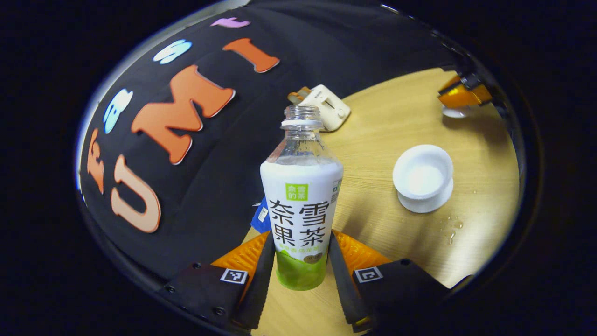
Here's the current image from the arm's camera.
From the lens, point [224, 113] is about 51.5 centimetres away.
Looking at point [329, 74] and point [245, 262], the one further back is point [329, 74].
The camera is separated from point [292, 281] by 12.4 centimetres.
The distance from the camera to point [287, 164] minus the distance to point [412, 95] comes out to -22.6 centimetres.
